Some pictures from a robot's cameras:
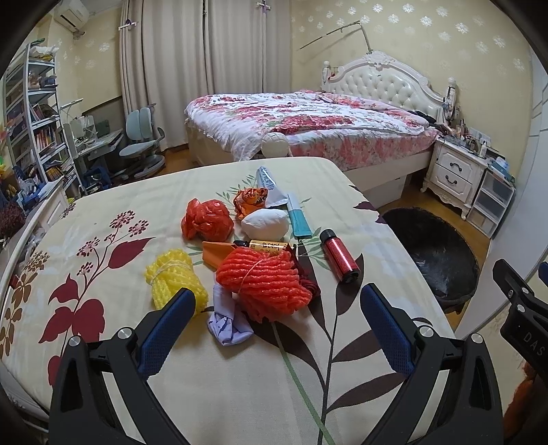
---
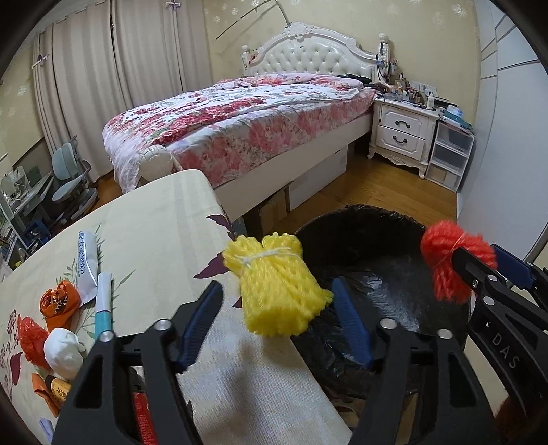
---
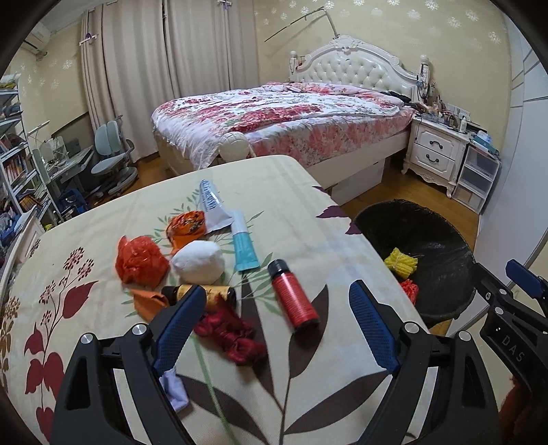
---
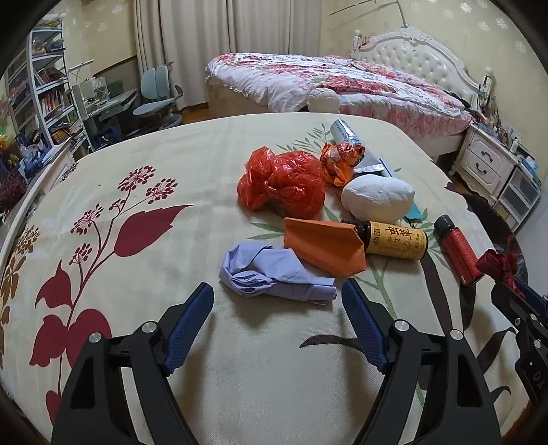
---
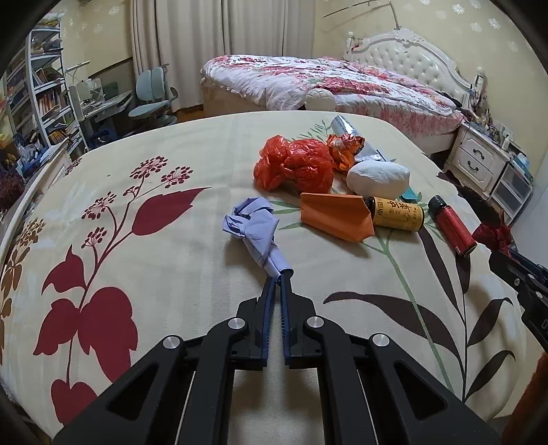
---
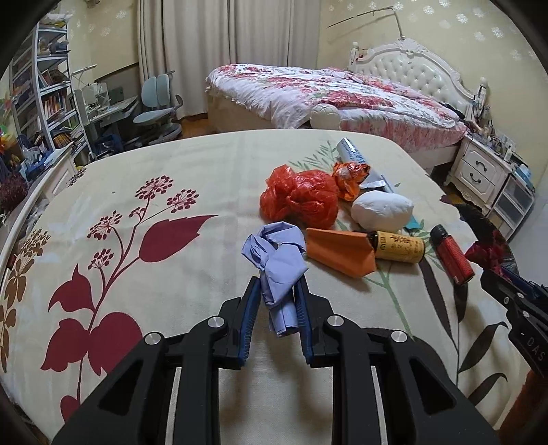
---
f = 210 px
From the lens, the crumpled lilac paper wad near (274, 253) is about 4.7 inches away.
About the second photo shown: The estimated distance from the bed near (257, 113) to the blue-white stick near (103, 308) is 29.5 inches.
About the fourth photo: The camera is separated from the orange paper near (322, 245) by 5.3 inches.
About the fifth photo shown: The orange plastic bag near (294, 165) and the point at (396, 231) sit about 4.2 inches from each other.
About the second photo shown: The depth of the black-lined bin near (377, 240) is 12.9 inches.
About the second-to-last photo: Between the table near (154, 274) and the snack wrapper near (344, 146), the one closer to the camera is the table.
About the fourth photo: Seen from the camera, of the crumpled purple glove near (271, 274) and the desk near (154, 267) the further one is the desk.
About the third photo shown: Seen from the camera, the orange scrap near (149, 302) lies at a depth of 6.2 inches.
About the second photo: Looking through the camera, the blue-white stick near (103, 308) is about 5.1 inches away.
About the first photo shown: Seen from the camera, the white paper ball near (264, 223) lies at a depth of 9.5 inches.
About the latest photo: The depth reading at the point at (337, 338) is 2.7 inches.
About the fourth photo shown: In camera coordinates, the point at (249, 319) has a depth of 4.7 inches.
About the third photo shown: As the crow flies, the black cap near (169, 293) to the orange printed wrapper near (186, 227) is 3.1 inches.
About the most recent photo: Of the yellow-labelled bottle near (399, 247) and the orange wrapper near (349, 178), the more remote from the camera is the orange wrapper.
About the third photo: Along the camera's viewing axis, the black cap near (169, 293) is 6.7 inches out.
